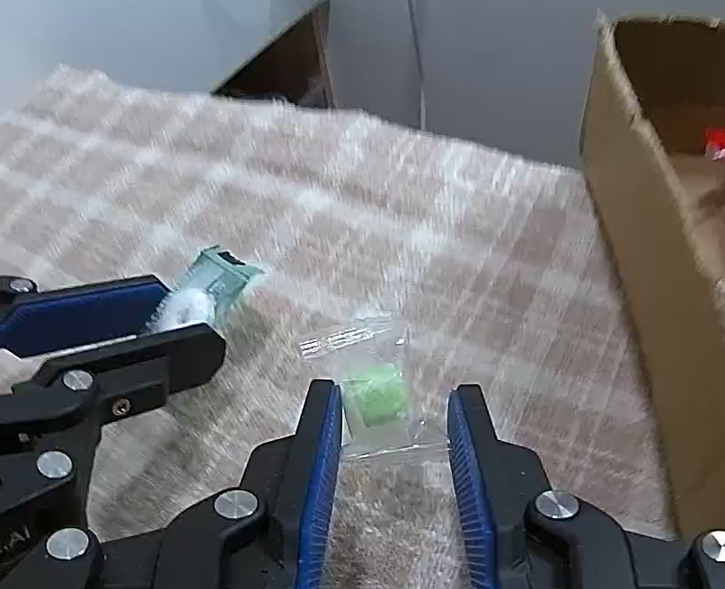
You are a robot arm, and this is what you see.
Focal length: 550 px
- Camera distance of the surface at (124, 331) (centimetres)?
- 16.1 cm
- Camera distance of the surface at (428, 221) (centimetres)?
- 20.2 cm
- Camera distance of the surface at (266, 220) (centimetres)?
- 21.0 cm
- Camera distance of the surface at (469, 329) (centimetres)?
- 17.2 cm
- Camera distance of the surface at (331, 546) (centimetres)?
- 13.7 cm
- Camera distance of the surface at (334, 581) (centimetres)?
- 13.1 cm
